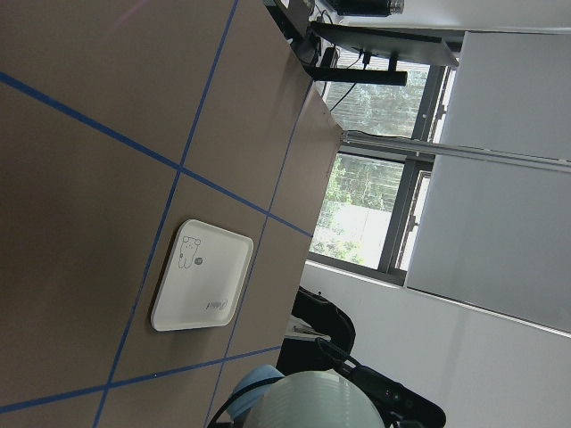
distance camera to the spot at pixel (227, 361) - 1.1 meters.
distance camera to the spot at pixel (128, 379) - 0.8 meters.
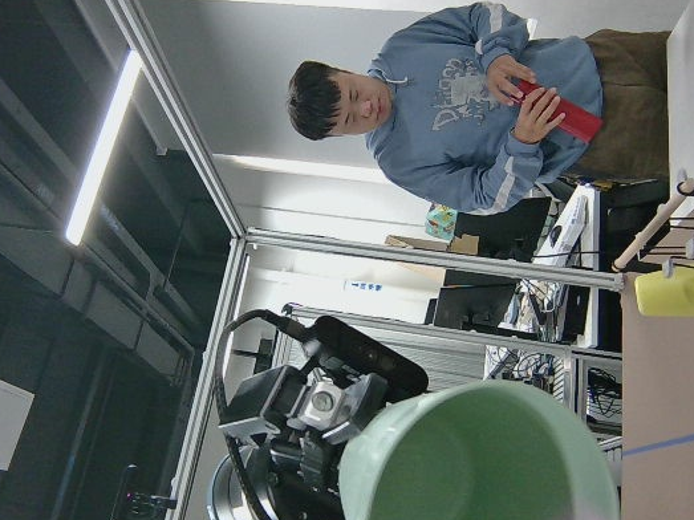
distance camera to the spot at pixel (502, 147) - 1.6 meters.
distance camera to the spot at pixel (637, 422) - 1.3 meters.
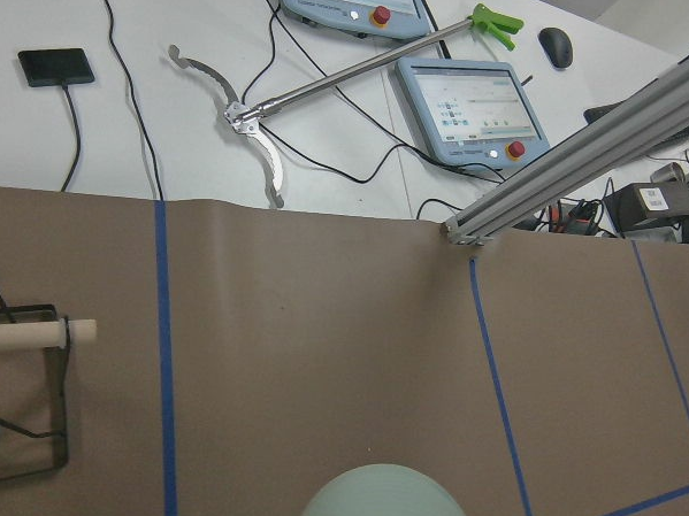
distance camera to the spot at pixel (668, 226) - 1.2 meters.
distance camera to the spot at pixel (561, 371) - 0.7 meters.
